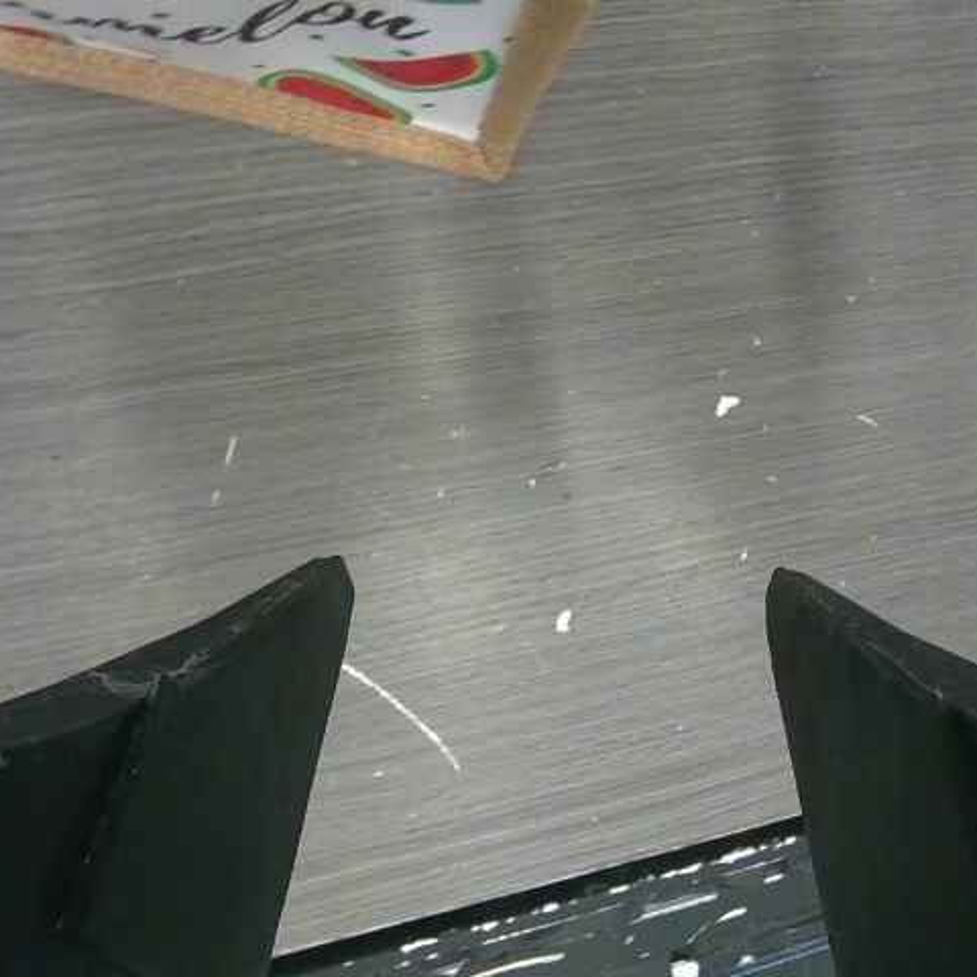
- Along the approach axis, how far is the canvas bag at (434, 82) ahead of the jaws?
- 14.7 centimetres
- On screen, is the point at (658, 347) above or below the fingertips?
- Above
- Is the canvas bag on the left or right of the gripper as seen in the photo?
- Left
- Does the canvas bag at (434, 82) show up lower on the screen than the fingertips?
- No
